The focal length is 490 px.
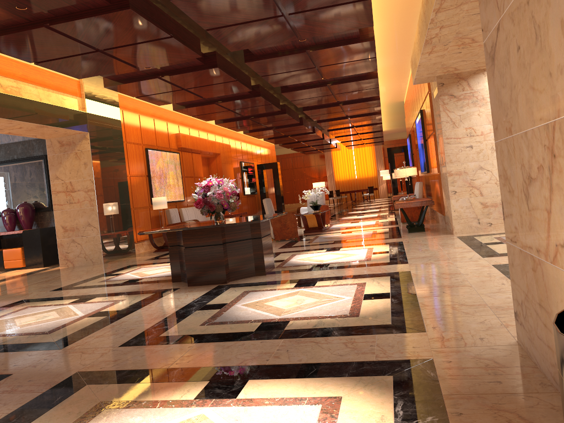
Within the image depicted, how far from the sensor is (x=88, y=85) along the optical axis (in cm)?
1028

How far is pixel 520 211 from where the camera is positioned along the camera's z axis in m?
2.52

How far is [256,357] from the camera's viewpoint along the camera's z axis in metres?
3.14

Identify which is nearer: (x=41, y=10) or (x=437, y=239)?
(x=41, y=10)

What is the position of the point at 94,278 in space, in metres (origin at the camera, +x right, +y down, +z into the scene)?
(-3.06, 1.41, 7.96)

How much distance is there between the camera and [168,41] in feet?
21.9

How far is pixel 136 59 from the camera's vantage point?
24.1 feet

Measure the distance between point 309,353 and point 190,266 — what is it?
3285 millimetres

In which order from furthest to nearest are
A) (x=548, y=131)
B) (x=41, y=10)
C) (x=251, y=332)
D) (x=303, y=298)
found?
(x=41, y=10)
(x=303, y=298)
(x=251, y=332)
(x=548, y=131)

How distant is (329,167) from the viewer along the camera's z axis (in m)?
33.2

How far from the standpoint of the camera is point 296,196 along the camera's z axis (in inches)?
1338

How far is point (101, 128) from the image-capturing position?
34.7 ft

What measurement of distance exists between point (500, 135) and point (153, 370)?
2.54 metres

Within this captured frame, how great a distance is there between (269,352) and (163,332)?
1.22 metres

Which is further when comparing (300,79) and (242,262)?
(300,79)

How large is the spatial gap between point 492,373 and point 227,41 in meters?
5.74

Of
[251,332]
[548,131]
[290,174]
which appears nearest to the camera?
[548,131]

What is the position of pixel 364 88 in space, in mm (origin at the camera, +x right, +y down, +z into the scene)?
(1969, -2447, 11590)

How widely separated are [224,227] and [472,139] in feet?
15.3

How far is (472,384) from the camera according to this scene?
2381 millimetres

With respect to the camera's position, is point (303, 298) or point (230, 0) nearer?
point (303, 298)

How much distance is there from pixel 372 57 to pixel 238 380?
7.15m

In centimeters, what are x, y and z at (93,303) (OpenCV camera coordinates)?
(-220, 131, 570)
